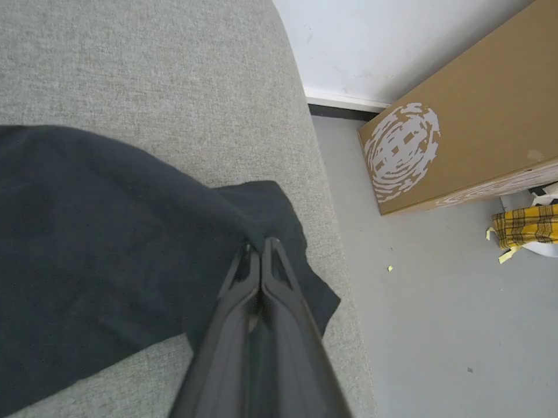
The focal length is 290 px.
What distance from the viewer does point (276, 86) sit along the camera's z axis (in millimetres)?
238

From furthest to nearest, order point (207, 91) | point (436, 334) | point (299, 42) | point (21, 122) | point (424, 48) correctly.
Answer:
point (436, 334) → point (424, 48) → point (299, 42) → point (207, 91) → point (21, 122)

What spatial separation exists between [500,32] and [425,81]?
0.153 m

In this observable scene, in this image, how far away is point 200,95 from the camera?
192 millimetres

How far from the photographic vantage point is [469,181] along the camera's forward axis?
56.9cm

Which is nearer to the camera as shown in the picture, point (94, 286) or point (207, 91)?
point (94, 286)

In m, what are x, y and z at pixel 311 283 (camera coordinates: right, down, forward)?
(0.022, 0.051, 0.198)

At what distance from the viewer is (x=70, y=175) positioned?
0.450ft

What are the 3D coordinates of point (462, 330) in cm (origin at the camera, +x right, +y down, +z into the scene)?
(47.4, 31.5, 76.7)

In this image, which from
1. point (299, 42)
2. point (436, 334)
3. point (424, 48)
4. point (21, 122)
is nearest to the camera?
point (21, 122)

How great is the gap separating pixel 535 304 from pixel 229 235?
118.1 cm

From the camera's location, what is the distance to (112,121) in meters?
0.154

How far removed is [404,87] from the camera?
0.708 m

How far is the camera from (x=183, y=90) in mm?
186

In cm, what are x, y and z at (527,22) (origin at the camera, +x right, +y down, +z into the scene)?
(39.8, -29.8, 46.2)

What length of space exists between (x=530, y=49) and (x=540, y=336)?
869 mm

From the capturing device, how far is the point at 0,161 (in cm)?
12.1

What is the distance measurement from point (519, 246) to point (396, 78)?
2.299 feet

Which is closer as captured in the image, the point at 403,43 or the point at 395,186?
the point at 403,43

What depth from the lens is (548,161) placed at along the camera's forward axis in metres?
0.462

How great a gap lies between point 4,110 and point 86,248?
0.259ft

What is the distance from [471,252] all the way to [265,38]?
882 millimetres

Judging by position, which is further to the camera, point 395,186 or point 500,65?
point 395,186
